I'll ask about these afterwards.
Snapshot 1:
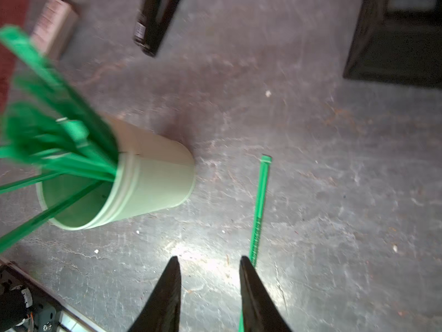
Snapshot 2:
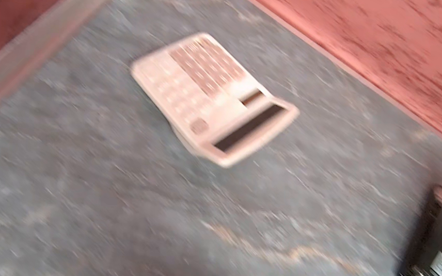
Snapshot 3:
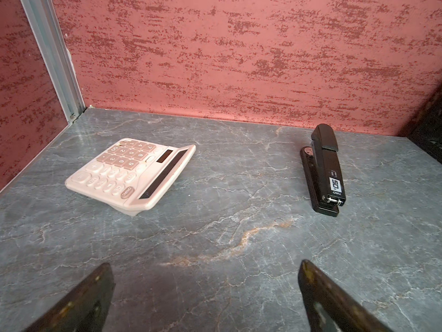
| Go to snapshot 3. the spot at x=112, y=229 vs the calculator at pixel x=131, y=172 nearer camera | The spot at x=112, y=229 |
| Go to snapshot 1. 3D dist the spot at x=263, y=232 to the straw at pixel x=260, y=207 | 1.3 inches |
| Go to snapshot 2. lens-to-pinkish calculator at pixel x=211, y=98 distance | 14.2 inches |
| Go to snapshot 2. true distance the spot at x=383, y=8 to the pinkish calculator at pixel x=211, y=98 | 10.9 inches |
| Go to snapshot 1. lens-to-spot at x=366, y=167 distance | 9.4 inches |
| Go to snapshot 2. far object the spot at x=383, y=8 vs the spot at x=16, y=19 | The spot at x=383, y=8 |
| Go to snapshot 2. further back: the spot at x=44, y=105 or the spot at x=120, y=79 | The spot at x=120, y=79 |
